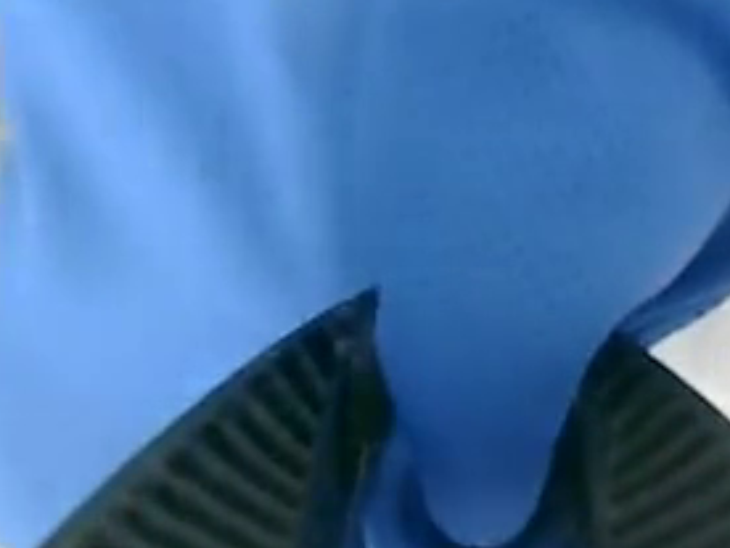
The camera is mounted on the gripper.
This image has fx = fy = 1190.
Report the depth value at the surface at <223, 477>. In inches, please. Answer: Somewhere near 4.1in.
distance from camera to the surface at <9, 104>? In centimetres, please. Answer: The depth is 20.4cm.
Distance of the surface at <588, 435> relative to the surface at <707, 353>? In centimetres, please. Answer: That's roughly 7.5cm.
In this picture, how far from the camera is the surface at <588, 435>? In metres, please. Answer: I'd say 0.110m.
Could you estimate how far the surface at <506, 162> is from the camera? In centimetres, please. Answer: Close to 12.1cm.
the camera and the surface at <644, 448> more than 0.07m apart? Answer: yep
